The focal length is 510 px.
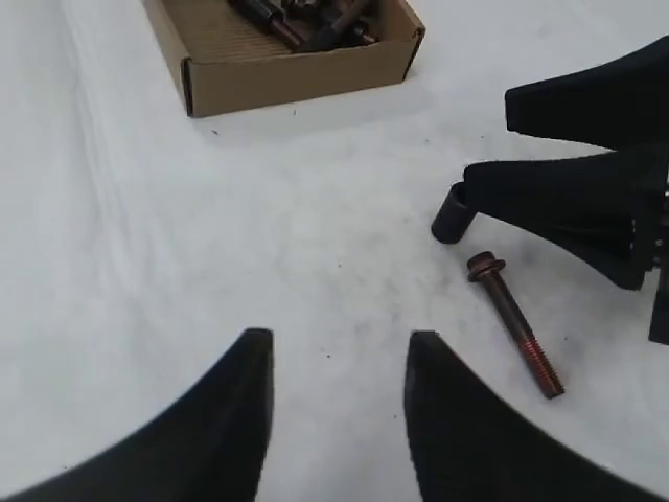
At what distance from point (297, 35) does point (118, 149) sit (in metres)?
0.142

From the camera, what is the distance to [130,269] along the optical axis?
0.237m

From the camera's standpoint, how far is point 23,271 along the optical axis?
0.749 feet

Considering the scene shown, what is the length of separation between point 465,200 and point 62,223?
194 mm

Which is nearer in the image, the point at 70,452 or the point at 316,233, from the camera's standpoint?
the point at 70,452

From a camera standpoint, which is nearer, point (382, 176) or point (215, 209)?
point (215, 209)

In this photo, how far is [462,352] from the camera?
0.241 meters

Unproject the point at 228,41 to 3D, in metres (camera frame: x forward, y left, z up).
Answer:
(0.341, 0.070, 0.123)

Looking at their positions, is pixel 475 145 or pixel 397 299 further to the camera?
pixel 475 145

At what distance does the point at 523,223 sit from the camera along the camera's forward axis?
0.212m

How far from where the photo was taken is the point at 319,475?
20.1cm

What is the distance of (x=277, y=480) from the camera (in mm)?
197

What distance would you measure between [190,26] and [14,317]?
0.709ft

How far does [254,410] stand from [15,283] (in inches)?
7.02

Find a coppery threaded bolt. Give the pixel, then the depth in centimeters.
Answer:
(514,323), 24.6 centimeters

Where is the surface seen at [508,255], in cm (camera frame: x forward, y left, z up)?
(27.9, -9.3, -1.4)

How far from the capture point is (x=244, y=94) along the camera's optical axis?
29.8cm

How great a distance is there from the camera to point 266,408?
0.352 ft
